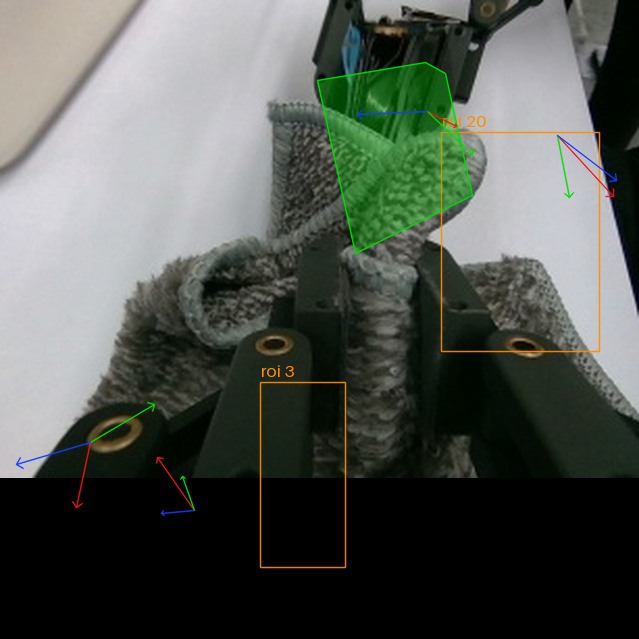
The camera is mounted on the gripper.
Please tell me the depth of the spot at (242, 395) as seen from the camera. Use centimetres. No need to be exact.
About 6 cm.
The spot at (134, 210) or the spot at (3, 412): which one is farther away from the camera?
the spot at (134, 210)
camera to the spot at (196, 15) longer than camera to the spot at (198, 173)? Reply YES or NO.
YES.
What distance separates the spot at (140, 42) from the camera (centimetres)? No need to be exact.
The depth is 29 cm.
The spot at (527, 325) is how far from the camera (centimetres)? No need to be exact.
Estimated at 10 cm.
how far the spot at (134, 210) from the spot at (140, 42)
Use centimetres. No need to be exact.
They're about 13 cm apart.
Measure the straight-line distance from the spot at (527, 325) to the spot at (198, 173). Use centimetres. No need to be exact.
roughly 19 cm
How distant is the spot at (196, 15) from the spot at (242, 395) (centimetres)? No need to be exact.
Somewhere around 31 cm.
